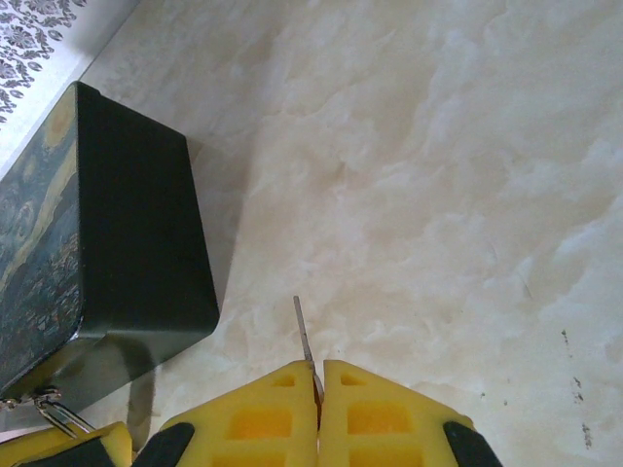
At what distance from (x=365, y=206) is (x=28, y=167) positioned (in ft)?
0.80

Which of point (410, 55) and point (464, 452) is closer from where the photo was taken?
point (464, 452)

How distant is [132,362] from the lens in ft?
0.80

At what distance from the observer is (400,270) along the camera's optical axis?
179mm

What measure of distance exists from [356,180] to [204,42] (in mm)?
219

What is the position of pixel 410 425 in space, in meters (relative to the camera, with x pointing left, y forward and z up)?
(-0.017, 0.064, -0.032)

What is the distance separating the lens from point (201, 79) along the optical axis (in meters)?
0.32

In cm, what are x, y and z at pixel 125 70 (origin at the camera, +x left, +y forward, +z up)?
(20.6, 41.9, 18.5)

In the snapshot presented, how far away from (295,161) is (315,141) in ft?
0.06

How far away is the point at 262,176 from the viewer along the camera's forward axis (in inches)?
9.81

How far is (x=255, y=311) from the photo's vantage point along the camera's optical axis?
22.9 centimetres

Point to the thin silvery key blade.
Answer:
(304, 337)

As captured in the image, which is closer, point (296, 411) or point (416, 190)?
point (296, 411)

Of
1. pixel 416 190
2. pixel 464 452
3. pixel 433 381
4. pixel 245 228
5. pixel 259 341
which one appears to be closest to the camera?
pixel 464 452

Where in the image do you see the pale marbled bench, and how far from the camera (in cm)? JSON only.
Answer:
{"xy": [437, 196], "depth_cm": 17.6}

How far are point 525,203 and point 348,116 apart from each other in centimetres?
10.6

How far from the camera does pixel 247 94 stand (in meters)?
0.28

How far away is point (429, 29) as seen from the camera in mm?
196

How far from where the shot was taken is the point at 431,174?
0.18m
